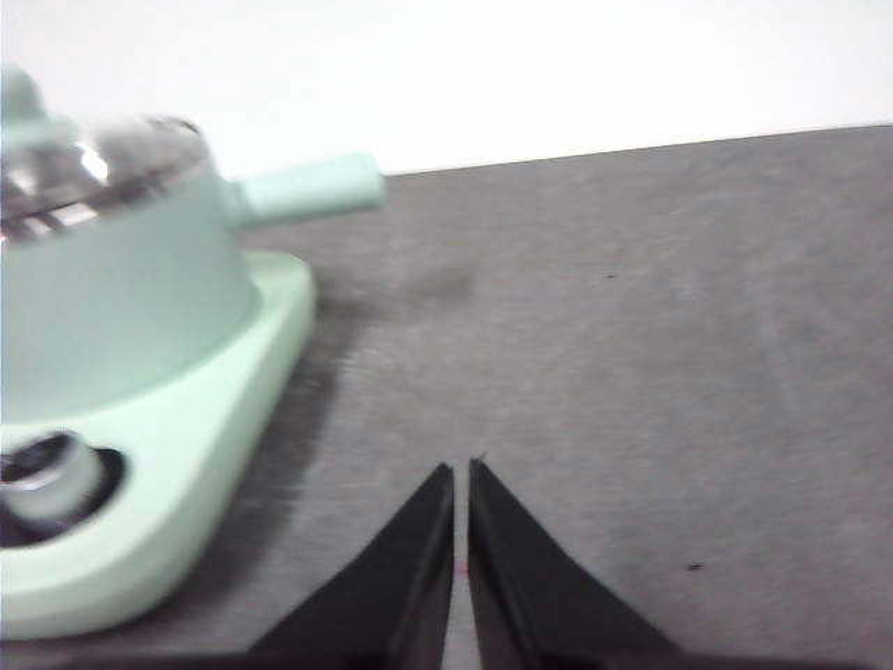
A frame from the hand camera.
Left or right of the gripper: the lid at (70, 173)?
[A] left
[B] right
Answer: A
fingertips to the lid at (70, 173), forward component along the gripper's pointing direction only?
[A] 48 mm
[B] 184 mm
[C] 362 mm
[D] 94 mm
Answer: B
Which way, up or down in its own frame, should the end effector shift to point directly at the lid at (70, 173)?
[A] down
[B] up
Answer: B
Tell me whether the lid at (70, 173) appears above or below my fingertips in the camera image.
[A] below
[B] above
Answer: B
